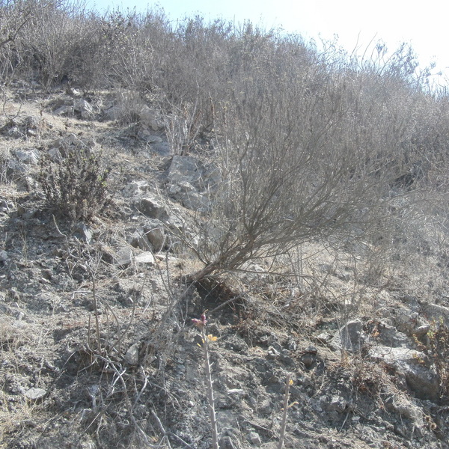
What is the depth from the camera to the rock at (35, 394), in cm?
254.1
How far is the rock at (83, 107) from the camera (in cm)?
599.2
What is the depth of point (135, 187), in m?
4.70
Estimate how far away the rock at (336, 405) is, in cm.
312.5
